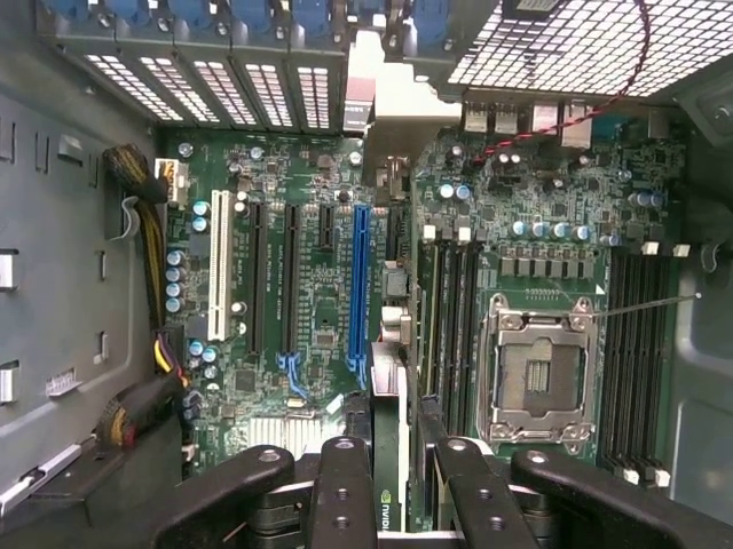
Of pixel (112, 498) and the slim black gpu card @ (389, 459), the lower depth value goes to the slim black gpu card @ (389, 459).
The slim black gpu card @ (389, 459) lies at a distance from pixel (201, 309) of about seven inches.
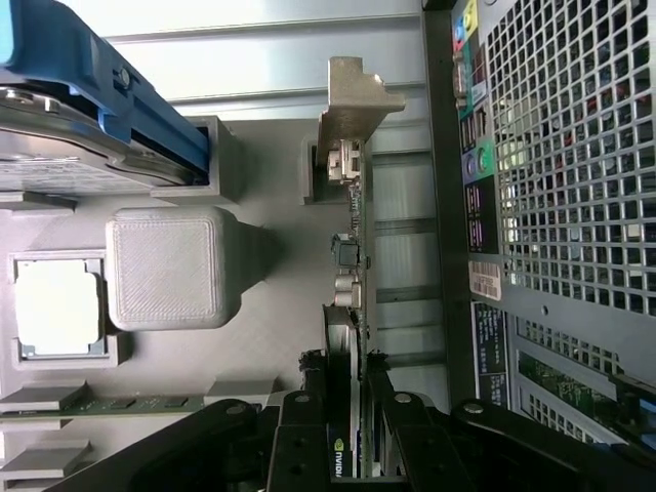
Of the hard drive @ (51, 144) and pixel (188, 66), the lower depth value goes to the hard drive @ (51, 144).
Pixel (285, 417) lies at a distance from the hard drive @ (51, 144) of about four inches.
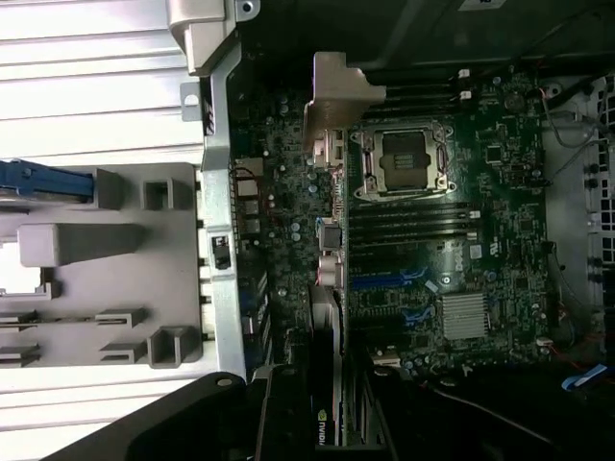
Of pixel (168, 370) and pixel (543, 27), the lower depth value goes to pixel (543, 27).
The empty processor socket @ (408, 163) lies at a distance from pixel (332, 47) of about five inches.
